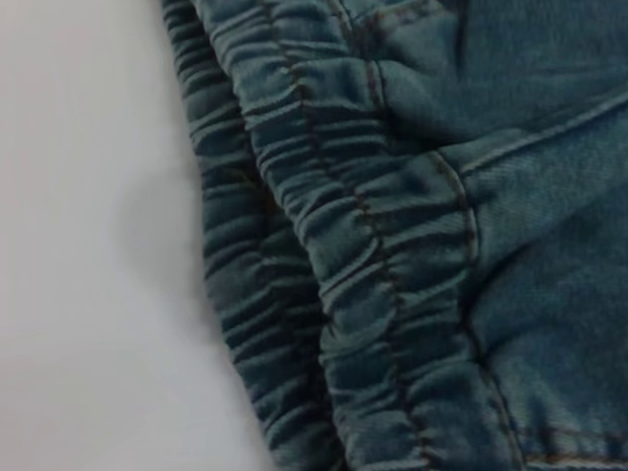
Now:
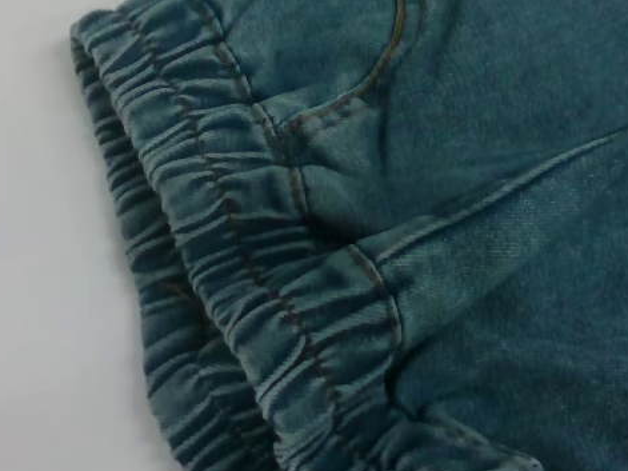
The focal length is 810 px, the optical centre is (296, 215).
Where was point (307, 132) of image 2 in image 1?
[384, 28]
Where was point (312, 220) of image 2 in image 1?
[387, 114]
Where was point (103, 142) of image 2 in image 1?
[172, 26]
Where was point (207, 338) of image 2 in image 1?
[270, 229]
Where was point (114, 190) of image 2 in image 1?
[181, 73]
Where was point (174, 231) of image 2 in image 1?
[244, 113]
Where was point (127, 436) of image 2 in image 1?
[185, 318]
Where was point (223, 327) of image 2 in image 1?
[293, 216]
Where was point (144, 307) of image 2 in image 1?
[207, 191]
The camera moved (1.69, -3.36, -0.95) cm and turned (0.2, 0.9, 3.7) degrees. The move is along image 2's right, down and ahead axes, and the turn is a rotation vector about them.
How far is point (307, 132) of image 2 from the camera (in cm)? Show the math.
In image 1: (384, 28)
Lens distortion: small
Without the rotation = (384, 28) rotated by (-0.2, -0.9, -3.7) degrees = (359, 26)
Disparity in y = 26 - 132 = -106 px
Pixels from centre = 26 - 215 = -189 px
Depth = (focal length × move down - pixels from centre × move ahead) / disparity = (810 × (-3.36) - (-189) × (-0.95)) / (-106) = (-2721.6 - 179.55) / (-106) = -2901.15 / (-106) = 27.4 cm
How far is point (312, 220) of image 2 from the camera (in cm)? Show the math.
In image 1: (387, 114)
Lens distortion: small
Without the rotation = (387, 114) rotated by (-0.2, -0.9, -3.7) degrees = (368, 112)
Disparity in y = 112 - 220 = -108 px
Pixels from centre = 112 - 215 = -103 px
Depth = (focal length × move down - pixels from centre × move ahead) / disparity = (810 × (-3.36) - (-103) × (-0.95)) / (-108) = (-2721.6 - 97.85) / (-108) = -2819.45 / (-108) = 26.1 cm
